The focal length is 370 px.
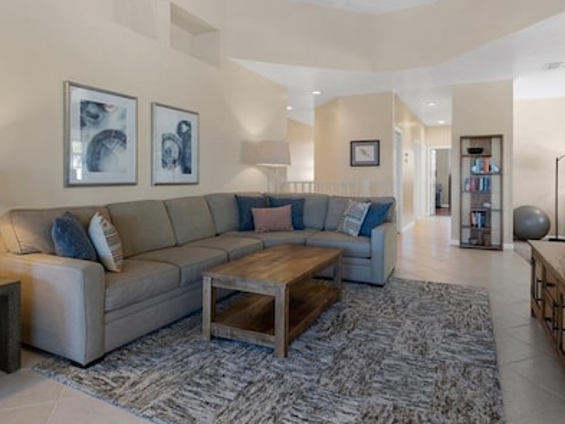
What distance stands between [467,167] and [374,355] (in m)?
4.80

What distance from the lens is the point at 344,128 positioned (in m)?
6.72

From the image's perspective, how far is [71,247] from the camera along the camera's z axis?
241cm

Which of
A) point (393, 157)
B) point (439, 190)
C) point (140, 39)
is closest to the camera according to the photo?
point (140, 39)

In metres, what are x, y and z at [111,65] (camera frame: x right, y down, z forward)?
(-1.53, -1.33, 3.26)

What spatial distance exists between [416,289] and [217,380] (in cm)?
226

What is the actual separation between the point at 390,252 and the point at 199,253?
1.98 meters

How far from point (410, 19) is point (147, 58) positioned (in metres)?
3.57

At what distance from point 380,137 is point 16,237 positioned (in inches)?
215

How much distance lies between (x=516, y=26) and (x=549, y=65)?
158cm

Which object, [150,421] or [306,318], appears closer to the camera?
[150,421]

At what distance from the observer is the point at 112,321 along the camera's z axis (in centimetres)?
233

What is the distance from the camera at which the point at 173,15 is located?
4082mm

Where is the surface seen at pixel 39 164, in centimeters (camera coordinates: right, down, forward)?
(-181, -37, 279)

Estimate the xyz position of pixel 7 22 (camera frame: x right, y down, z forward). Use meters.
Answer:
(-1.88, -1.31, 2.49)

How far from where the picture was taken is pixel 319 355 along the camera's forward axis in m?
2.34

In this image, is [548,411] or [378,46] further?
[378,46]

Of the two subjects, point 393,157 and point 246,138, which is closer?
point 246,138

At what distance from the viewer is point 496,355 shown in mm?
2334

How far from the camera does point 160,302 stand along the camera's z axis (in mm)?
2666

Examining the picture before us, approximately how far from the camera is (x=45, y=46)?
2733 millimetres

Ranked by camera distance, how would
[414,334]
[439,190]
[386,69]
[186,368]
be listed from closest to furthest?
[186,368] < [414,334] < [386,69] < [439,190]

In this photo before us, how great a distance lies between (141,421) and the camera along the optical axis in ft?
5.78
